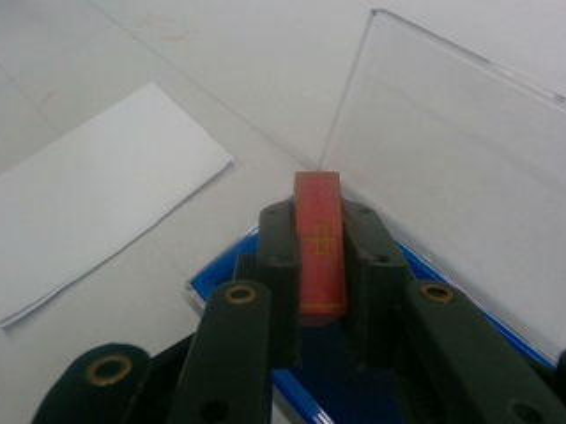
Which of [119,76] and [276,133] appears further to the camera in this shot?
[119,76]

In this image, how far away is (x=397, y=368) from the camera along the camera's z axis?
0.076 metres

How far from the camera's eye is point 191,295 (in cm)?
18.8

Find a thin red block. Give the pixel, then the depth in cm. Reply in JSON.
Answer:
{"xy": [321, 246], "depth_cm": 9.1}

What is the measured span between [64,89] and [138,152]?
0.095m

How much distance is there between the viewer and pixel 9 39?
0.311 m

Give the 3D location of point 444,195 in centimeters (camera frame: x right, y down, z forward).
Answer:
(8.6, -0.9, 20.5)

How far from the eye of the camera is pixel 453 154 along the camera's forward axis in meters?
0.218

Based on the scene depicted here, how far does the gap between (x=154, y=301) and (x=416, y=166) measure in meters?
0.157

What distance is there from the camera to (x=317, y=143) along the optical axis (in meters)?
0.230

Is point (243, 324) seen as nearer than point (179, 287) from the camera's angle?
Yes

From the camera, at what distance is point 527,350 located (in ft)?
0.455

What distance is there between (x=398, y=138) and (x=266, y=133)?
0.261 ft

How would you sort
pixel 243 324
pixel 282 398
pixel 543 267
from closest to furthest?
pixel 243 324, pixel 282 398, pixel 543 267

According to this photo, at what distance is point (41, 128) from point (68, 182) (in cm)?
5.9

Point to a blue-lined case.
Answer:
(425, 272)

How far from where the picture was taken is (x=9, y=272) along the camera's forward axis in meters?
0.202

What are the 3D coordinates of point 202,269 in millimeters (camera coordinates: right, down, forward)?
(-37, 26, 177)

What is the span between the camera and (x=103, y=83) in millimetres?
275
